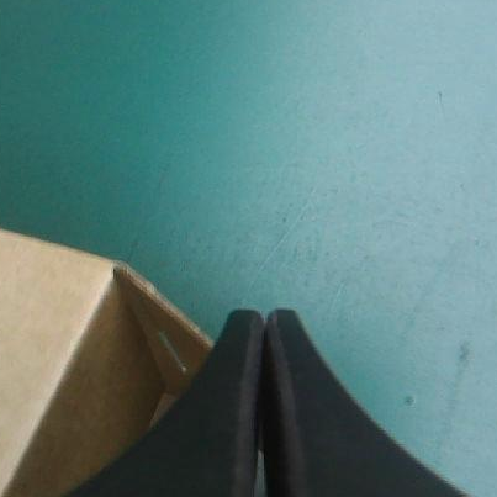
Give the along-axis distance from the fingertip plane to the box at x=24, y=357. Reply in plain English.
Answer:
The forward offset of the box at x=24, y=357 from the gripper's fingertips along the approach axis is 52 mm.
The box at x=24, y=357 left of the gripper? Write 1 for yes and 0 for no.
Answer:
1
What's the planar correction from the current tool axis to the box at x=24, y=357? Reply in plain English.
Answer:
The alignment correction needed for the box at x=24, y=357 in gripper coordinates is 72 mm to the left and 38 mm down.
